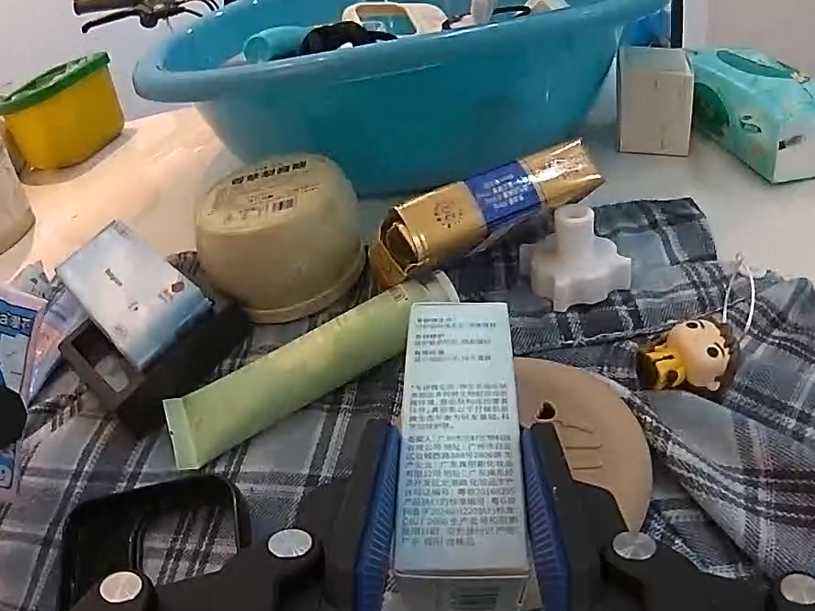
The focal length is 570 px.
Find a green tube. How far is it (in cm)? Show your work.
Location: (309, 378)
Opposite edges: (296, 339), (324, 395)
Span in pixels = √((324 − 296)² + (395 − 339)²) = 63 px
Physical span ≈ 2.3 cm
Depth = focal length × physical span / span in pixels = 570 × 2.3 / 63 = 20.8 cm
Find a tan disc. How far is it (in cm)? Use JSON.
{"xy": [585, 441], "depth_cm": 15.1}
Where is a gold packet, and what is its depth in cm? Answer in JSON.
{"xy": [484, 212], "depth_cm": 19.2}
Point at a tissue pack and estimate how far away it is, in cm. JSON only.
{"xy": [776, 112], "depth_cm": 25.0}
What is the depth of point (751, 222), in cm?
24.8
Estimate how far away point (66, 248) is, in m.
0.332
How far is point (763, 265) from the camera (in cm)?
22.3
